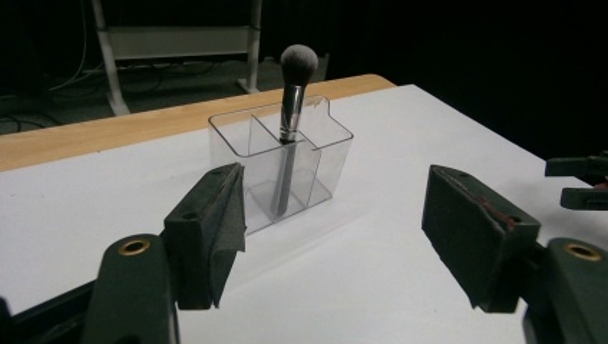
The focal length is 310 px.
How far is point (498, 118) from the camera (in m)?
0.806
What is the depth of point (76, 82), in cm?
168.9
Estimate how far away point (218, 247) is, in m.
0.080
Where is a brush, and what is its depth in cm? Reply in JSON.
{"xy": [298, 56], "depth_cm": 27.5}
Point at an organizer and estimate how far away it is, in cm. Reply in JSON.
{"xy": [244, 131], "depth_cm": 29.1}
